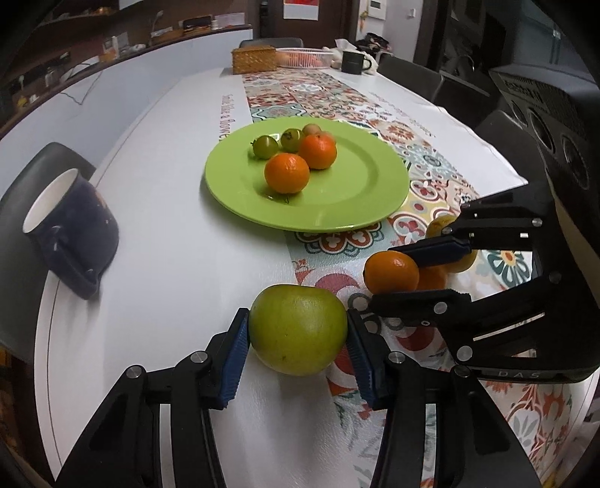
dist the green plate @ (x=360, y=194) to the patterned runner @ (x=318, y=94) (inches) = 15.0
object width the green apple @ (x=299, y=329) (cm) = 4.6
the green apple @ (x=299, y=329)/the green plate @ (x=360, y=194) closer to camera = green apple
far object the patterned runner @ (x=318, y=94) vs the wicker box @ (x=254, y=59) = wicker box
